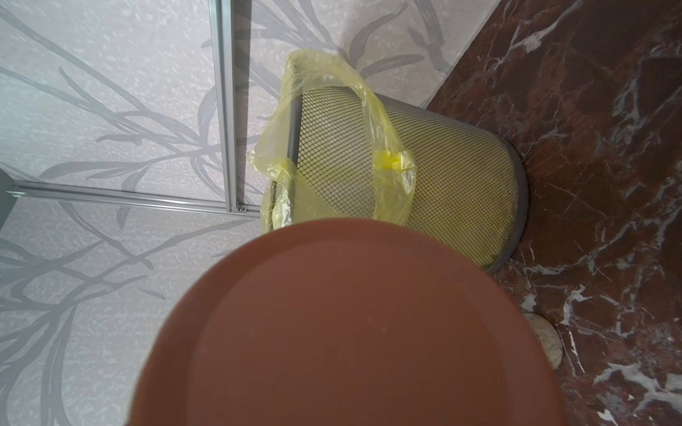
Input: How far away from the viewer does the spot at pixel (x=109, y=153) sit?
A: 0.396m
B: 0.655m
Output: B
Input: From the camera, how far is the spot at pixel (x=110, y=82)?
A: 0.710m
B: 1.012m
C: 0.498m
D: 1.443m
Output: C
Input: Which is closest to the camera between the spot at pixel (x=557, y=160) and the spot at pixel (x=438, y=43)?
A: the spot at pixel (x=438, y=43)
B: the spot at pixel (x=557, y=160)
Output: B
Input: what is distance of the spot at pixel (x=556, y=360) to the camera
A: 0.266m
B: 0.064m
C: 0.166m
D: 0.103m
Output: A
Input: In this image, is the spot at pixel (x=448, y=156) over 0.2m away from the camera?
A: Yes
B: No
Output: A
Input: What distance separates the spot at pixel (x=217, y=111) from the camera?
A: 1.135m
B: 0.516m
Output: B
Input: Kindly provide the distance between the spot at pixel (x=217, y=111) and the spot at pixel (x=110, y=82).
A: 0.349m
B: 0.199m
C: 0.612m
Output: B
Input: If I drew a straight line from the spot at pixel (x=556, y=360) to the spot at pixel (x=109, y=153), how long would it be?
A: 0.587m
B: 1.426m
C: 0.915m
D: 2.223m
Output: C
